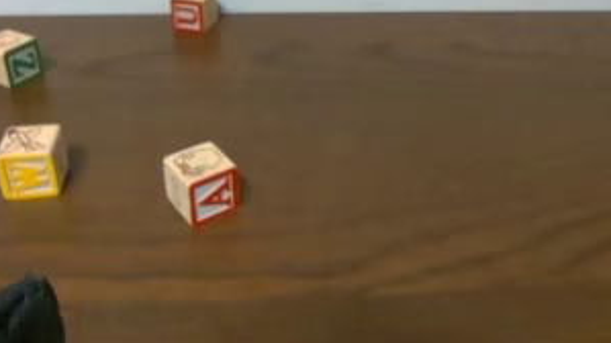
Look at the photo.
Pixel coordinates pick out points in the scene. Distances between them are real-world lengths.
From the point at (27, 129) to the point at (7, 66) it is 11.4 cm.
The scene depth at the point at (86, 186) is 40.4 cm.
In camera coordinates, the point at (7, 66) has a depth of 48.7 cm.
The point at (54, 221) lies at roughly 38.0 cm from the camera.
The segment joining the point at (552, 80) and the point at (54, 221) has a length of 36.5 cm.
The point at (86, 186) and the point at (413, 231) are 19.1 cm apart.
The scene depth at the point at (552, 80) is 50.3 cm.
